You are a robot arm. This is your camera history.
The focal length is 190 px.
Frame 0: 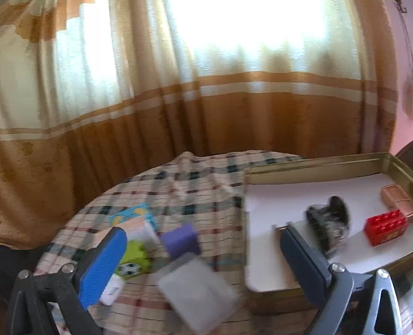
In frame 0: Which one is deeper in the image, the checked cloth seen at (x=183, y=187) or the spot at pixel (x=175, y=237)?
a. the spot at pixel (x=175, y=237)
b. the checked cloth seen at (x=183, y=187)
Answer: b
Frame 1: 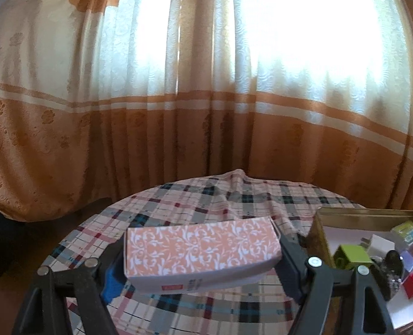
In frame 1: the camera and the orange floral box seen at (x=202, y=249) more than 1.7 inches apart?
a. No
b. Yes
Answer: b
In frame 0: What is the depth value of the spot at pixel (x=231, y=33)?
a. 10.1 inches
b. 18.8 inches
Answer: b
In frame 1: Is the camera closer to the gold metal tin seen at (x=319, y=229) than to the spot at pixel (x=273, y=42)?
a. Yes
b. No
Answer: a
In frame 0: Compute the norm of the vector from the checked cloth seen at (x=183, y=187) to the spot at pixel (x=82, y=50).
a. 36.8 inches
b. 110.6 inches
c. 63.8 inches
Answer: a
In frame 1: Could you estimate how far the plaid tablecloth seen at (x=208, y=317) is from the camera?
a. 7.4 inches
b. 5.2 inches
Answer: b
